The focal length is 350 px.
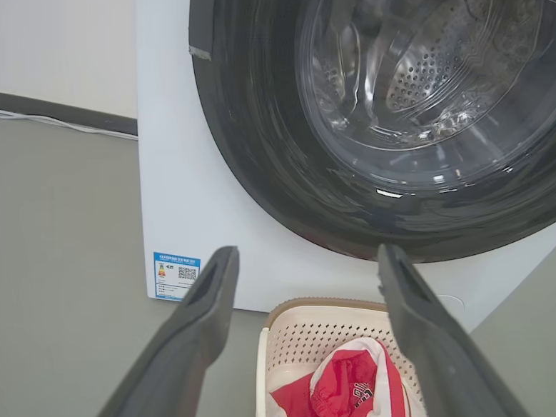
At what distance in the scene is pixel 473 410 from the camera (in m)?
0.058

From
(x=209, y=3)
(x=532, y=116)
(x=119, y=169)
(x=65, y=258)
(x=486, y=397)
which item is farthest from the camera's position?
(x=119, y=169)

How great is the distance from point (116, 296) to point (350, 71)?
0.535 m

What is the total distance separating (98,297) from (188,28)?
1.615ft

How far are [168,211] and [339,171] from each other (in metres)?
0.240

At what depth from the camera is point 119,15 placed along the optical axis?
76.8cm

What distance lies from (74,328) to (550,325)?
97.3cm

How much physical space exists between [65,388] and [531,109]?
72.3cm

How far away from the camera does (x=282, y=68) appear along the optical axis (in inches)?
14.23

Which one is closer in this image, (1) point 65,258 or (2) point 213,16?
(2) point 213,16

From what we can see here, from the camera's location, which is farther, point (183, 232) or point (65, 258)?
point (65, 258)

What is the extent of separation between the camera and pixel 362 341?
54.2 cm

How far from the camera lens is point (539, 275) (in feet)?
2.829

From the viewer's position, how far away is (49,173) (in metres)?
0.824

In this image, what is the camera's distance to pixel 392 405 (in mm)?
475

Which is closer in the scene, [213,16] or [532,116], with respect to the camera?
[213,16]

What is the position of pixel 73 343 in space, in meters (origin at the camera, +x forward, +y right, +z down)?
(0.565, -0.315, 0.209)

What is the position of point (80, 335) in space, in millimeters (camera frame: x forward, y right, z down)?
(574, -310, 201)

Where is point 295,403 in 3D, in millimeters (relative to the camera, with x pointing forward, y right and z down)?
(510, 26, 285)

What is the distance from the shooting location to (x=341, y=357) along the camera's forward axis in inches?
20.32

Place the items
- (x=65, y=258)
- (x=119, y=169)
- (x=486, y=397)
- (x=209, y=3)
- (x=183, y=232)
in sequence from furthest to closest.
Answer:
1. (x=119, y=169)
2. (x=65, y=258)
3. (x=183, y=232)
4. (x=209, y=3)
5. (x=486, y=397)

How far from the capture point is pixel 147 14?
0.336m

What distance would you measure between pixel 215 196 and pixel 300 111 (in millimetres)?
162
